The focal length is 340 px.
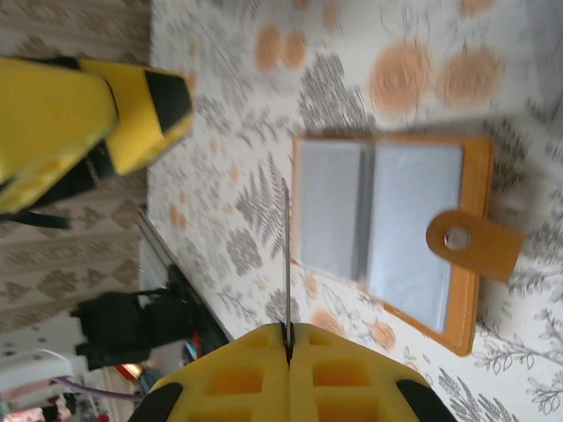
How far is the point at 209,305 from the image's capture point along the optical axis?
0.462 m

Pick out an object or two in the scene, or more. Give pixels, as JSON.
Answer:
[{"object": "edge-on dark card", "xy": [286, 255]}]

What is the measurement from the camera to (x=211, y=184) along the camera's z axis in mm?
423

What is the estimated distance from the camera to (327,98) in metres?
0.249

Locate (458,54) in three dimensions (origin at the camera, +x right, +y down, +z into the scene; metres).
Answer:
(0.088, -0.079, 0.171)

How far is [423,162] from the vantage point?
17.2 centimetres

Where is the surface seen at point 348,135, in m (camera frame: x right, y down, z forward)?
(0.044, -0.051, 0.236)

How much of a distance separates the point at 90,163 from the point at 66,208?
1.851ft

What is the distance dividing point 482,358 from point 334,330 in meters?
0.111

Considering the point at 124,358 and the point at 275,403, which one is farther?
the point at 124,358

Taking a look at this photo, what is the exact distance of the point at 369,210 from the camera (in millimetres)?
212

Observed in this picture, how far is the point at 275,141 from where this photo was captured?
30.6cm

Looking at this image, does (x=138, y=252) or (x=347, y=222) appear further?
(x=138, y=252)

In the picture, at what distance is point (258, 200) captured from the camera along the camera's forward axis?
0.339 m

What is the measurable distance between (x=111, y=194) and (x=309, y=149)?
22.46 inches

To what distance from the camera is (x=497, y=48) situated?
0.157 metres

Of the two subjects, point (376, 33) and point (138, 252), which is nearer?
point (376, 33)

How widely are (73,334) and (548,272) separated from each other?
446mm
